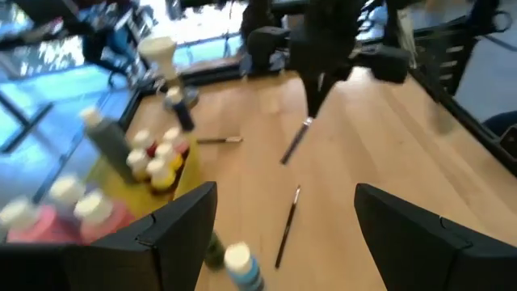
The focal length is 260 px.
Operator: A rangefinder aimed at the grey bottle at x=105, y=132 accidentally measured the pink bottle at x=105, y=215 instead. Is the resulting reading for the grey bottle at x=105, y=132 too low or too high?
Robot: too low
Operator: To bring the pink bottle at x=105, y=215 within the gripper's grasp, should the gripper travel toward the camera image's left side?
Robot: yes
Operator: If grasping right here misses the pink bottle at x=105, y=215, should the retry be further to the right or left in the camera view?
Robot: left
